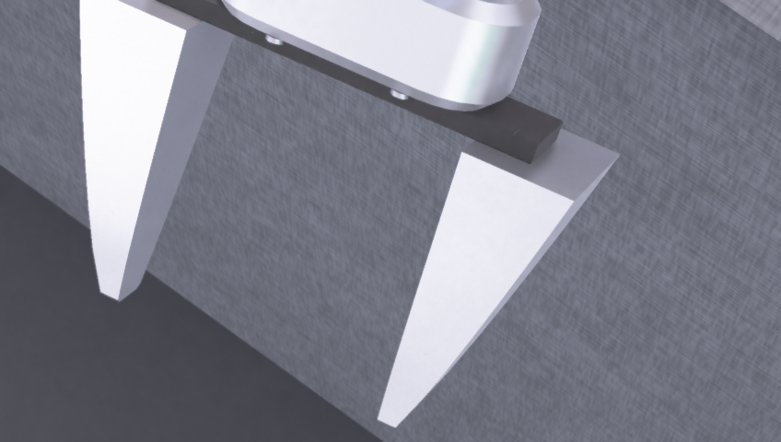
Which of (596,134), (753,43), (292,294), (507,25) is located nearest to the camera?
(507,25)

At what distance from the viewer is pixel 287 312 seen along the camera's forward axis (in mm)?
1516

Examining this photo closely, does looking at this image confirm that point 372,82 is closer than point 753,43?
Yes

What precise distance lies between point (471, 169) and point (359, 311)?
65.5 cm

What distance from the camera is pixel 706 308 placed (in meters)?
1.07

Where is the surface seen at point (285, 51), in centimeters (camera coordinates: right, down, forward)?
(-2.6, -4.2, 78.0)

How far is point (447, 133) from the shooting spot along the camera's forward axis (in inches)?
43.02

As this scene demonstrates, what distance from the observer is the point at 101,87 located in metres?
0.79

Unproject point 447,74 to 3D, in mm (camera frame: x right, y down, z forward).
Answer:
(13, -35, 759)

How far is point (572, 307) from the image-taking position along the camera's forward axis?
1.18 m

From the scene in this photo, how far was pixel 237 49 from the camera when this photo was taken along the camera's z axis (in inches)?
46.35

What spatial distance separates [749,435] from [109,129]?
0.43 metres

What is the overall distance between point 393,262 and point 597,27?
40.2cm

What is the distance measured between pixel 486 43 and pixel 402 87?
24 millimetres

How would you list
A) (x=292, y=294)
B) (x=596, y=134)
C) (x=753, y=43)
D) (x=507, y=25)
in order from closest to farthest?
(x=507, y=25) < (x=753, y=43) < (x=596, y=134) < (x=292, y=294)

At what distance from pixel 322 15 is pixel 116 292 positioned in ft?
0.34

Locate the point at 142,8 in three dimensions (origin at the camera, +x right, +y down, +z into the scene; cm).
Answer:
(-6.1, -5.2, 78.0)

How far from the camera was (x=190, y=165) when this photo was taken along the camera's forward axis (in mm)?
1388

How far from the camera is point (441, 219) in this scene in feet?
2.53

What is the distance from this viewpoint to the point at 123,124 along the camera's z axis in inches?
31.26

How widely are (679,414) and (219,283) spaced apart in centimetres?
40.6

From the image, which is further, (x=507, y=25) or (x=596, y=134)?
(x=596, y=134)
